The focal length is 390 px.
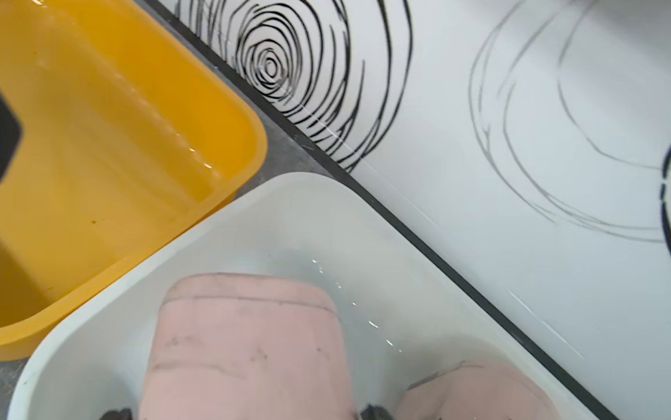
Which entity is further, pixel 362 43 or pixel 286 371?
pixel 362 43

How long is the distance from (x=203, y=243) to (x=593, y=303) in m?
0.337

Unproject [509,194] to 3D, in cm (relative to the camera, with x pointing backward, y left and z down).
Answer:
(-38.7, -14.5, -1.3)

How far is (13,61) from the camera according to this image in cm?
30.4

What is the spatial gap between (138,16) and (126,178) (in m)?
0.136

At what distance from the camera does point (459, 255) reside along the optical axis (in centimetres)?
43.2

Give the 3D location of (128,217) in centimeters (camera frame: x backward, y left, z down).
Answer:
(-27.6, 16.1, 0.6)

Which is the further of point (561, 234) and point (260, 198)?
point (561, 234)

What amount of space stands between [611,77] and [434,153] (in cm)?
13.1

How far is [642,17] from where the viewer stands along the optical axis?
0.303 m

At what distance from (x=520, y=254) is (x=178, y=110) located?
332mm

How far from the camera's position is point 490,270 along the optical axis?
42.3 centimetres

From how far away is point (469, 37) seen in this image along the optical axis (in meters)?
0.352

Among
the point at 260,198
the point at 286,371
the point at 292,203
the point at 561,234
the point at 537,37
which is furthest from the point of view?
the point at 561,234

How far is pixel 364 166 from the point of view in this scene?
446mm

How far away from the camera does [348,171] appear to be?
456mm

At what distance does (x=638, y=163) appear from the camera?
0.337m

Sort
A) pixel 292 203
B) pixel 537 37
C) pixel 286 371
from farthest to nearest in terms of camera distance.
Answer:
1. pixel 537 37
2. pixel 292 203
3. pixel 286 371

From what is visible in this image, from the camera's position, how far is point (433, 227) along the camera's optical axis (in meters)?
0.435

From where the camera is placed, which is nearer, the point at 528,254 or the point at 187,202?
the point at 187,202

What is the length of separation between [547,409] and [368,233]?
133 millimetres

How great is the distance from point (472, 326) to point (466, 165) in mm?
156

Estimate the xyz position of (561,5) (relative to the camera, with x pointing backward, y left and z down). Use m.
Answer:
(-0.317, -0.151, -0.134)
